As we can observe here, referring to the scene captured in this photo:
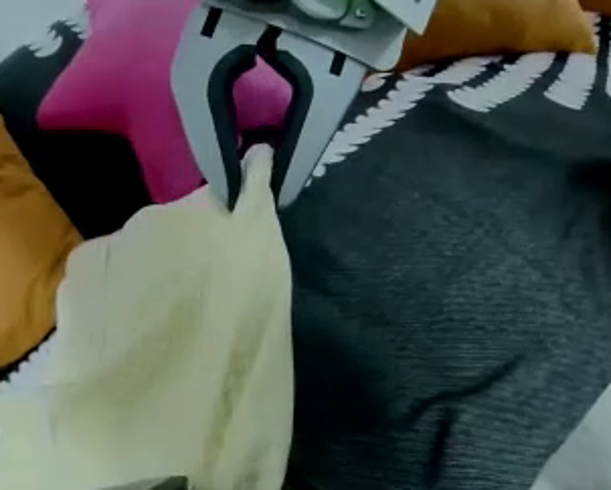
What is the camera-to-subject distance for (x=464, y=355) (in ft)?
0.547

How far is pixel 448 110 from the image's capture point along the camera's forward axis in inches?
12.62

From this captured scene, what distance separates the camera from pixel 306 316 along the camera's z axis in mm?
208

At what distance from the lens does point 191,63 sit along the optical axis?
0.154 m

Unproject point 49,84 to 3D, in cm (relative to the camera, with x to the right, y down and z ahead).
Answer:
(-33.9, -25.6, 33.7)

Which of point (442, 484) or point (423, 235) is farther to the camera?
point (423, 235)

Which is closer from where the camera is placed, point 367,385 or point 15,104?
point 367,385

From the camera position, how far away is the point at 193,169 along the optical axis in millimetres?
365

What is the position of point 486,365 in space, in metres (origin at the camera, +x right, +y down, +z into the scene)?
(0.106, 0.062, 0.160)

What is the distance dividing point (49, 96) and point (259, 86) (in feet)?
0.910

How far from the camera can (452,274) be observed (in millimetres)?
201

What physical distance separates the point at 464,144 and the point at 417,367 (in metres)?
0.212

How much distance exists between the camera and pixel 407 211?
0.801 feet

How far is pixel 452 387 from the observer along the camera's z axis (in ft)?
0.511

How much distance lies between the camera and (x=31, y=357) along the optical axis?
0.222m

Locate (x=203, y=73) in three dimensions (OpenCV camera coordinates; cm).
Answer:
(-5.0, -9.5, 15.7)

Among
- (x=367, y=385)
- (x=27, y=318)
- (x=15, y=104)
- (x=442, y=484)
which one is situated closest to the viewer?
(x=442, y=484)

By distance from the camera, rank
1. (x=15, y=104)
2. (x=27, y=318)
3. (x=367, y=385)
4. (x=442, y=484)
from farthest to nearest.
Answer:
(x=15, y=104) > (x=27, y=318) > (x=367, y=385) > (x=442, y=484)

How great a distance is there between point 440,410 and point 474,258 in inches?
4.11

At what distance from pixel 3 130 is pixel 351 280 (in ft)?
1.319

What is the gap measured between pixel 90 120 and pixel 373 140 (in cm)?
34.1

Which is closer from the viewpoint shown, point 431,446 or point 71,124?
point 431,446

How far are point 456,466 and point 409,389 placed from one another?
0.048 metres
